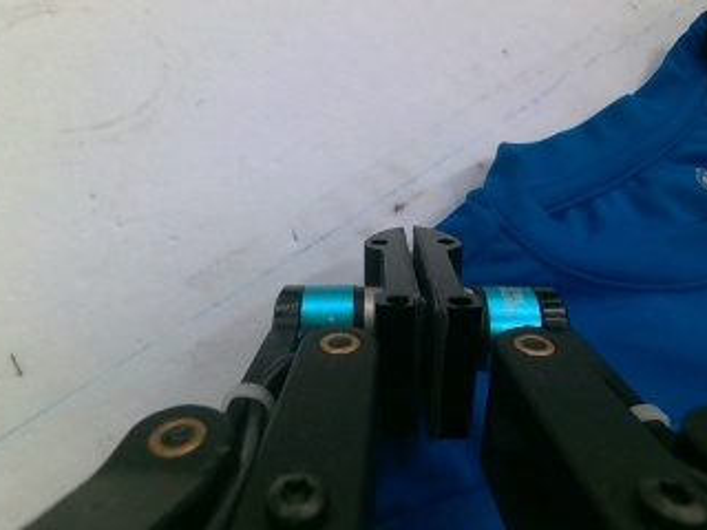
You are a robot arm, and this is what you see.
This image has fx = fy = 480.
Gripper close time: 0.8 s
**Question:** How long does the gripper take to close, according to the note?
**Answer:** 0.8 s

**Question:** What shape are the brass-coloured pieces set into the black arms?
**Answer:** Round, like rings

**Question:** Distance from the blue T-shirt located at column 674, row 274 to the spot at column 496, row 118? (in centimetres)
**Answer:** 7.2

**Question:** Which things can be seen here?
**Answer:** A black gripper with bright blue parts, a blue garment and a pale surface with marks on it are in view.

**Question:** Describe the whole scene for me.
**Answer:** A black robot gripper reaches in from the bottom of the view over a pale, slightly marked surface. A piece of blue clothing lies on the right side and continues beneath the gripper. A thin, faint line runs diagonally across the surface.

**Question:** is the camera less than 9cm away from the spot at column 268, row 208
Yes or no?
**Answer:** No

